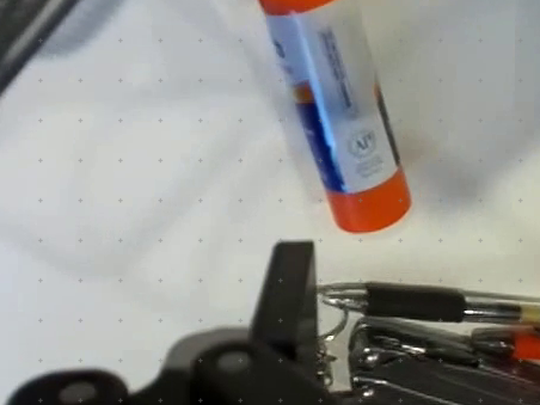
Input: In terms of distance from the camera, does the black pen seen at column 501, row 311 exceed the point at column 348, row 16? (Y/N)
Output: Y
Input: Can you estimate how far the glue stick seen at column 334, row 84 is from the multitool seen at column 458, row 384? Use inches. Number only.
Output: 5.6
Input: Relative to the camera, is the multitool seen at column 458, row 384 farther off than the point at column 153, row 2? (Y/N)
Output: Y
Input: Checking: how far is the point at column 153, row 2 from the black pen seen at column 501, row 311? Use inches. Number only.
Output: 6.7
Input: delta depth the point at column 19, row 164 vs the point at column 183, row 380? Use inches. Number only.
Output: 6.6
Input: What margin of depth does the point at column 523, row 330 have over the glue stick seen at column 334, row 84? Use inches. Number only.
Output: 3.1
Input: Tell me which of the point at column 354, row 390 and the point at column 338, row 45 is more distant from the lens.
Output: point at column 354, row 390
